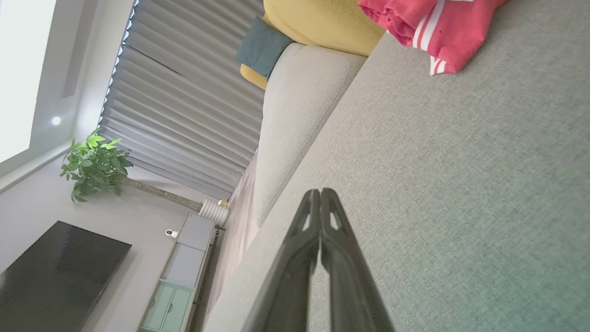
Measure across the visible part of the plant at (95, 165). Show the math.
Real span ≈ 63.4 cm
Endpoints: (84, 141), (108, 192)
Span in pixels = √((108 - 84)² + (192 - 141)²) = 56 px
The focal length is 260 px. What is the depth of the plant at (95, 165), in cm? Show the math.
Depth = focal length × real span / span in pixels = 260 × 63.4 / 56 = 294.4 cm
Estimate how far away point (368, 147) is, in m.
0.262
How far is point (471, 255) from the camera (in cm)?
14.1
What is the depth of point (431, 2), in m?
0.189
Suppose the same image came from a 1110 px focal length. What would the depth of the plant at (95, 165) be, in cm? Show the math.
Depth = focal length × real span / span in pixels = 1110 × 63.4 / 56 = 1256.7 cm
